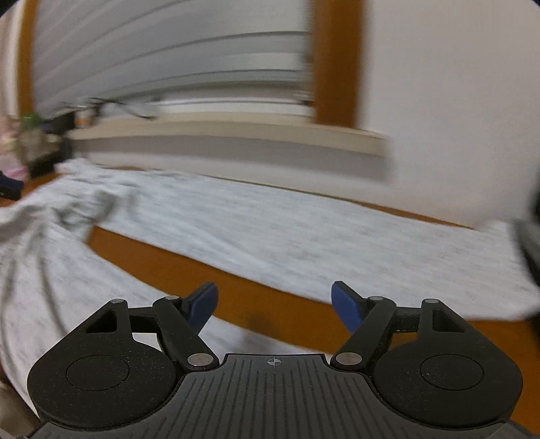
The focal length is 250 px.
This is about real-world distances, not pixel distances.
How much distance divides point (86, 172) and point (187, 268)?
1.416 ft

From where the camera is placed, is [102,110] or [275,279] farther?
[102,110]

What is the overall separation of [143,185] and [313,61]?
333mm

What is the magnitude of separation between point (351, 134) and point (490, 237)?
0.266 metres

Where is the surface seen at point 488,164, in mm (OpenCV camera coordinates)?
(329, -97, 282)

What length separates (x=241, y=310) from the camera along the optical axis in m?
0.195

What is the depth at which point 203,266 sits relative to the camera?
0.772ft

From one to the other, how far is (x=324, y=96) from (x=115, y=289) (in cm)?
35.4

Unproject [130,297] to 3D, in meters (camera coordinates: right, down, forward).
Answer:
(-0.132, 0.063, 0.192)

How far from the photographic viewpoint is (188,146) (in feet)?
1.480

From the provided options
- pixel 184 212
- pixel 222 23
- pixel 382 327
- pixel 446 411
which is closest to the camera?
pixel 446 411

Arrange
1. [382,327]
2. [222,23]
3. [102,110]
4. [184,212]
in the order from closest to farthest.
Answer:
[382,327] < [184,212] < [222,23] < [102,110]

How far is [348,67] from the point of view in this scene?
0.290m

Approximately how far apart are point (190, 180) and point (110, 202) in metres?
0.146

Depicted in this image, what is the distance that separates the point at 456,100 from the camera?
0.857ft

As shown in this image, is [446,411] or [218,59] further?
[218,59]

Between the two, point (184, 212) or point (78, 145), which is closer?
point (184, 212)

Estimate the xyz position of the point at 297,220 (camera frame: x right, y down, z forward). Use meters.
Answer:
(0.025, -0.008, 0.321)

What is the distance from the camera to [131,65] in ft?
1.555

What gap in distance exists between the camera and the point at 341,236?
294mm

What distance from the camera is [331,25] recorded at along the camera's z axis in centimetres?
26.4

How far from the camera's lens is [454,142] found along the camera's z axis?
0.292 meters

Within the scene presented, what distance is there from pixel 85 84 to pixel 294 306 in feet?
2.985
